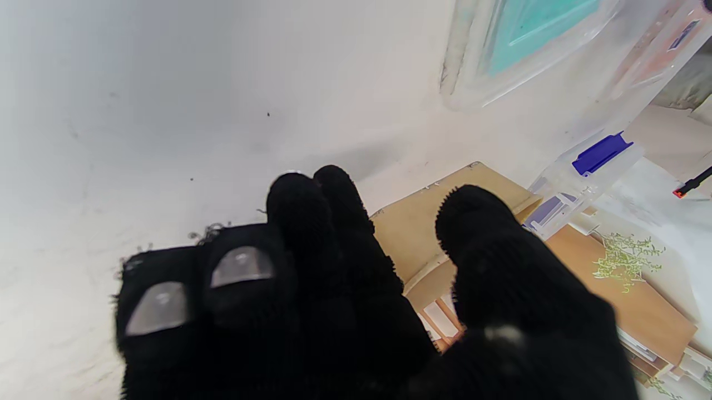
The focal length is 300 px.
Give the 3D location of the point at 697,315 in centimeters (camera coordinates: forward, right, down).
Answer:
(66.3, 78.9, 24.8)

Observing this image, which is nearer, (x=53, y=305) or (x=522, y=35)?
(x=53, y=305)

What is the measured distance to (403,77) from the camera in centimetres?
14.8

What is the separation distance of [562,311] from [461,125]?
0.180 m

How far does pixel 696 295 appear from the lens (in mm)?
673

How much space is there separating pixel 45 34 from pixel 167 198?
0.061 meters

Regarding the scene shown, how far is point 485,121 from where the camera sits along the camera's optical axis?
9.09 inches

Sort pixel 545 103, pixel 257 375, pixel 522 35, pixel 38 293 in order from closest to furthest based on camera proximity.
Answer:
pixel 257 375
pixel 38 293
pixel 522 35
pixel 545 103

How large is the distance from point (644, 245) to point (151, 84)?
3.351 ft

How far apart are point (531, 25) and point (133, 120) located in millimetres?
214

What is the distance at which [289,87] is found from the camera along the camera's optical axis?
116 millimetres

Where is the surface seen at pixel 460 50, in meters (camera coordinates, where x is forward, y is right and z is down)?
(0.159, 0.061, -0.081)

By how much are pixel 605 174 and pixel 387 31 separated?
0.496 metres

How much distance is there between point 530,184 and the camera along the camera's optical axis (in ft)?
1.507

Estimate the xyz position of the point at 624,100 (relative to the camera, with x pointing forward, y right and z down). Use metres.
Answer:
(0.451, 0.420, -0.157)

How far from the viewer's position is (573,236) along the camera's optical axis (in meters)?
0.768

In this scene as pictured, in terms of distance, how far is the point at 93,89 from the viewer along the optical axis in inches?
3.23

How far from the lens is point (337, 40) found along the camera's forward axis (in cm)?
11.5

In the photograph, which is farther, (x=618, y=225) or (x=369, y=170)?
(x=618, y=225)

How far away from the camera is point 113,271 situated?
4.93 inches

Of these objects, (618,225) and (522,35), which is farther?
(618,225)

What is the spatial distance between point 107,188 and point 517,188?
27.0 centimetres

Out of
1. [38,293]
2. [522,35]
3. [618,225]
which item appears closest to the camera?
[38,293]
